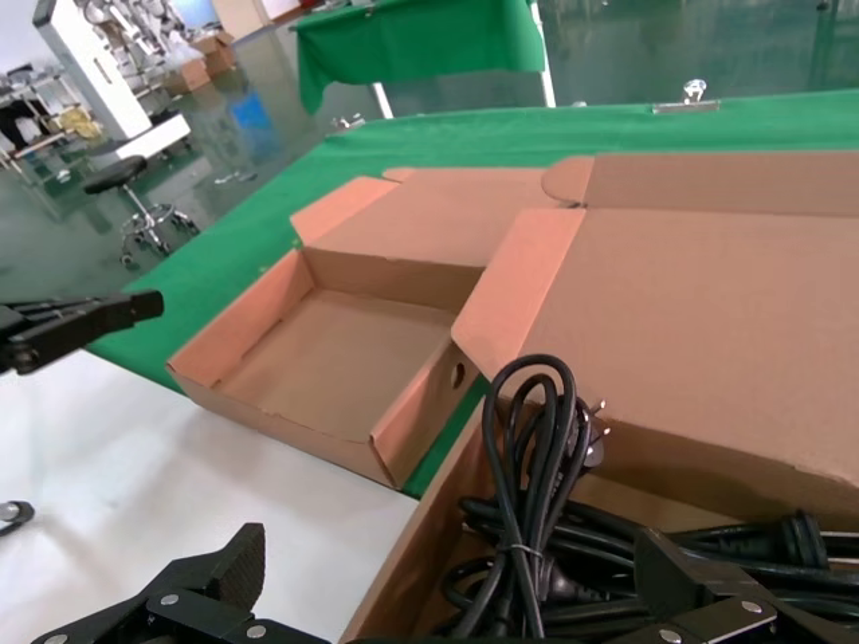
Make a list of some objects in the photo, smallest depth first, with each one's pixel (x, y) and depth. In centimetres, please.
- open cardboard box: [712, 305]; 30.6 cm
- green cloth: [418, 483]; 34.9 cm
- open cardboard box: [344, 353]; 47.3 cm
- metal binder clip: [694, 90]; 64.4 cm
- green cloth: [206, 275]; 68.2 cm
- green cloth: [391, 40]; 204.4 cm
- black rolling stool: [142, 228]; 273.0 cm
- open cardboard box: [216, 47]; 602.1 cm

